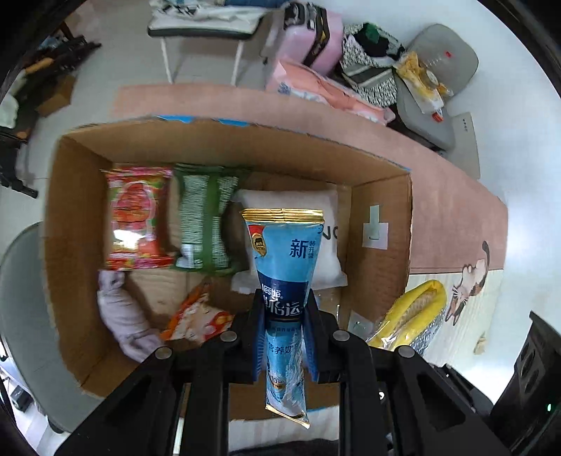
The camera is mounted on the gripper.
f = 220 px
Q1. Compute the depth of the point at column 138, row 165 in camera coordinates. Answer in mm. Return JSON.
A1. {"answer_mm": 190}

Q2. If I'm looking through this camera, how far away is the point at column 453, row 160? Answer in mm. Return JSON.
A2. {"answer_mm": 771}

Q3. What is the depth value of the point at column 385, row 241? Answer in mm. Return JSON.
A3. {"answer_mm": 217}

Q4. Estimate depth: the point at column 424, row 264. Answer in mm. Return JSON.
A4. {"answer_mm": 340}

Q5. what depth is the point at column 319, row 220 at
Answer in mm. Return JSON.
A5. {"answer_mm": 90}

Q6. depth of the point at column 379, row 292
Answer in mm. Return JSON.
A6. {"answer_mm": 218}

